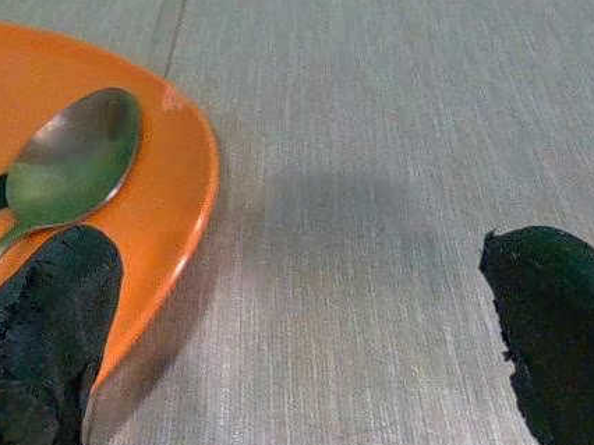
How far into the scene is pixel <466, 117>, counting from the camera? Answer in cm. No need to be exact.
About 25 cm from the camera.
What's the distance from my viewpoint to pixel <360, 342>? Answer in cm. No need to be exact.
Around 18 cm.
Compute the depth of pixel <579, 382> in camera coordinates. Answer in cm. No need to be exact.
The camera is 8 cm from pixel <579, 382>.
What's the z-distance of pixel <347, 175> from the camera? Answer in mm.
It's about 220 mm away.
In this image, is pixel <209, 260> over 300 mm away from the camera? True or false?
false
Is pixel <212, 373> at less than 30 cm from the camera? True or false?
true
